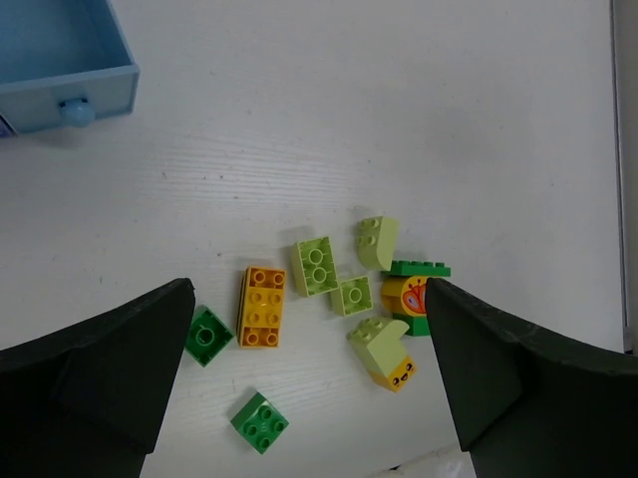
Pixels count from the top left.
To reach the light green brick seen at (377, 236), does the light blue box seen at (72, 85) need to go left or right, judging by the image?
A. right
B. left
A
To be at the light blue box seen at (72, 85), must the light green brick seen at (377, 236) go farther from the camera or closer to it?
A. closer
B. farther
A
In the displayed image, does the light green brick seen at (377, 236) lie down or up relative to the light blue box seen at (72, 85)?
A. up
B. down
B
